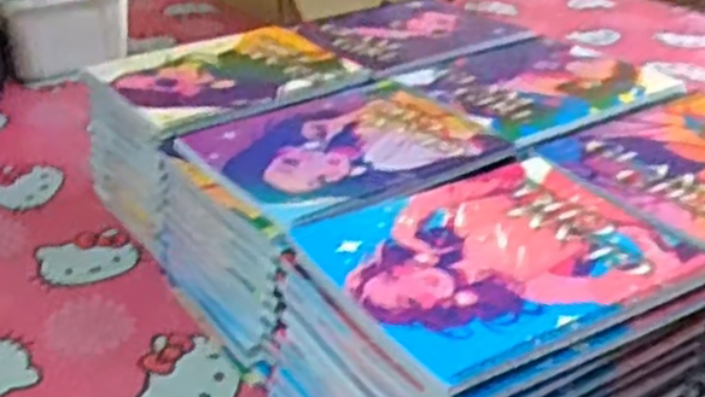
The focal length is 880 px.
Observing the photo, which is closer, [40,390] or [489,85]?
[40,390]

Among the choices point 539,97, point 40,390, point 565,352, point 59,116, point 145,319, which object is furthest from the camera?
point 59,116

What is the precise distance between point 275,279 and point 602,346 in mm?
190

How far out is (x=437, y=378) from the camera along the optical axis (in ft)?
1.353

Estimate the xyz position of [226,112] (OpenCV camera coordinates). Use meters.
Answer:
(-0.097, -0.066, 0.672)

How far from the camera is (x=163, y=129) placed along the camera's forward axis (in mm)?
642

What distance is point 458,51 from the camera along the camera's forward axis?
0.805 meters

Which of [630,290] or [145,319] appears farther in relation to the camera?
[145,319]

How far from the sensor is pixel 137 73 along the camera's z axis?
72.6 cm

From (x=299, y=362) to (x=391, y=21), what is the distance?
0.454 metres

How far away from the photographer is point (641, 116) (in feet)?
2.230

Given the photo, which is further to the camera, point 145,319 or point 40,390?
point 145,319

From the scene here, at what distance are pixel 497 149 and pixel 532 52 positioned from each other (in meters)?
0.206

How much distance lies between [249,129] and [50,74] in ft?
1.571

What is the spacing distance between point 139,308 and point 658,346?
0.356 m

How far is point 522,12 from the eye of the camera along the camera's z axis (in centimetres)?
133.8

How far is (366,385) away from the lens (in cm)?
47.3

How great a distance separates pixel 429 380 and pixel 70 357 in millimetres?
290

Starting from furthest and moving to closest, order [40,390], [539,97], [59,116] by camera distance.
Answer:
1. [59,116]
2. [539,97]
3. [40,390]

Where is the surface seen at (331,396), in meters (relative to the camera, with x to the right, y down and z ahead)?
(-0.012, 0.112, 0.503)

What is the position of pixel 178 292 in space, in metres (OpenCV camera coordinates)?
(-0.130, 0.070, 0.654)

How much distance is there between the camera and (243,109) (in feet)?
2.236

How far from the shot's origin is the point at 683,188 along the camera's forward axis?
0.585 m
